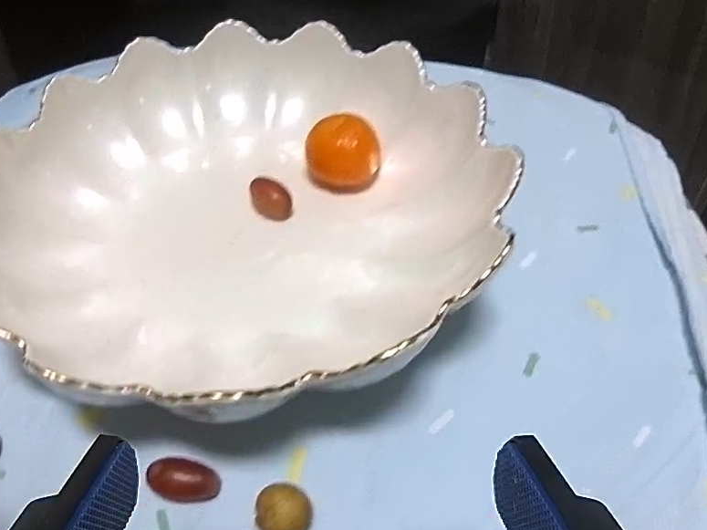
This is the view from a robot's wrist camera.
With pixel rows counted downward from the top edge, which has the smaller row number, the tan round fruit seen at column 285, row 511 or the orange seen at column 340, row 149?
the orange

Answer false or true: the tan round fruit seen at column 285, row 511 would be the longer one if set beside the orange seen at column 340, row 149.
false

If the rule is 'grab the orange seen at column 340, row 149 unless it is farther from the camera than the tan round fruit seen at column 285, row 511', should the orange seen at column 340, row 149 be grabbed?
no

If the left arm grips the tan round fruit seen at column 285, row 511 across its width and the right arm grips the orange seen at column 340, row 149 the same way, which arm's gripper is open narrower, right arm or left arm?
left arm

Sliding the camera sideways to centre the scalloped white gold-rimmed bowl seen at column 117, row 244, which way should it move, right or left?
left

